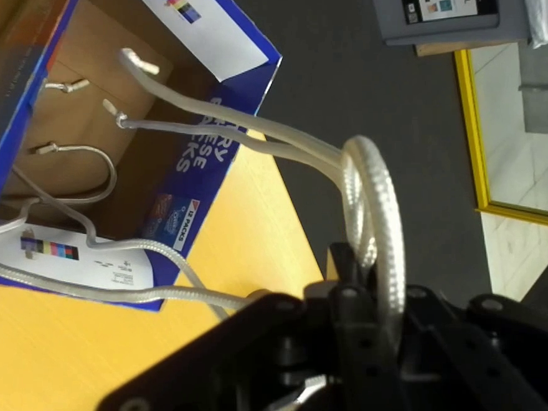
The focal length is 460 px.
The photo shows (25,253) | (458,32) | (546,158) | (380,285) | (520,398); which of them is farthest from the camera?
(546,158)

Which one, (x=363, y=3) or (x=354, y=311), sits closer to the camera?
(x=354, y=311)

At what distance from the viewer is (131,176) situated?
50.6cm

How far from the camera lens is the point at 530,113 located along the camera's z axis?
137.01 inches

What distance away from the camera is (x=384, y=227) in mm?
123

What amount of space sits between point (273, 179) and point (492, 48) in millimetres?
2796

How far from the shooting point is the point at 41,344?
0.538 m

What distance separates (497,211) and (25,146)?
3.312 meters

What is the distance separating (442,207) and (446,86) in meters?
0.751

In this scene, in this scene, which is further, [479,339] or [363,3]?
[363,3]

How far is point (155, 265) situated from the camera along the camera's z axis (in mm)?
385

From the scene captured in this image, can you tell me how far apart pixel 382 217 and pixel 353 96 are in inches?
85.51

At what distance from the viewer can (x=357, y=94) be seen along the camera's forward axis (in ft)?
7.272

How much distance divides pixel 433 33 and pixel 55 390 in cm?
210.2

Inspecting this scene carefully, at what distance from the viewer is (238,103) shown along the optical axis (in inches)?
15.76

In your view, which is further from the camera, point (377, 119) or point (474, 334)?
point (377, 119)

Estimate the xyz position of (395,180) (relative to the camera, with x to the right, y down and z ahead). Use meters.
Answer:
(0.676, -0.136, 2.538)

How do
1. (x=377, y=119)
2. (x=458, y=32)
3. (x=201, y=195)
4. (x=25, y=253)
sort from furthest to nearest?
1. (x=377, y=119)
2. (x=458, y=32)
3. (x=201, y=195)
4. (x=25, y=253)

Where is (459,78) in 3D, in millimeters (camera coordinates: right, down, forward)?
(1111, -764, 2752)

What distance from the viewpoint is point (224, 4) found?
35.6cm

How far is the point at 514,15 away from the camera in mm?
1772

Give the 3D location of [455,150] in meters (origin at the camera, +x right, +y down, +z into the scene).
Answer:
(1.140, -0.346, 2.874)

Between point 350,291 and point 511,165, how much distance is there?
3.766m
